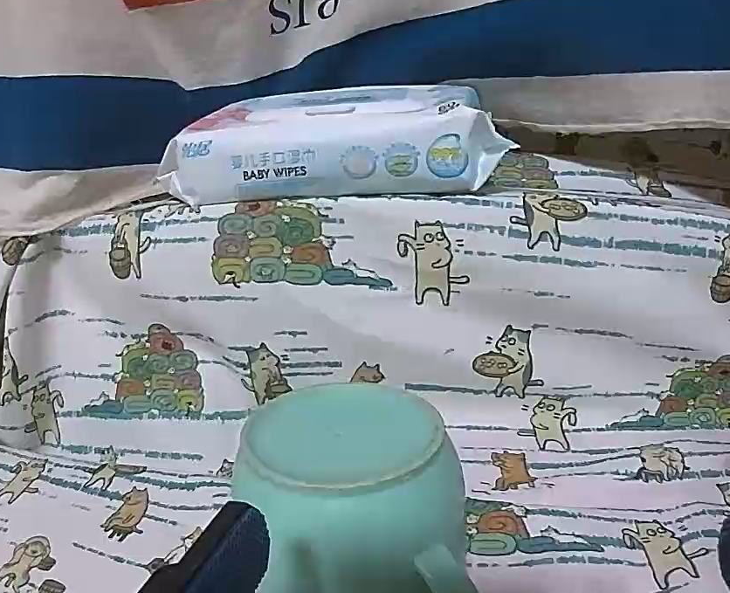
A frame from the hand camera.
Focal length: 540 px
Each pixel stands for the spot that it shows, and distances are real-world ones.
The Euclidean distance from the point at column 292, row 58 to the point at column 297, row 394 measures 0.302 meters.
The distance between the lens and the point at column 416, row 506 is 0.154 meters.
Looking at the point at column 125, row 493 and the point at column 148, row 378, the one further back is the point at column 148, row 378.
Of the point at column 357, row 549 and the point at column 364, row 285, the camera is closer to the point at column 357, row 549.
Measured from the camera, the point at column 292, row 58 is 0.399 meters away.
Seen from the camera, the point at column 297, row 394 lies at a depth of 0.204 meters.
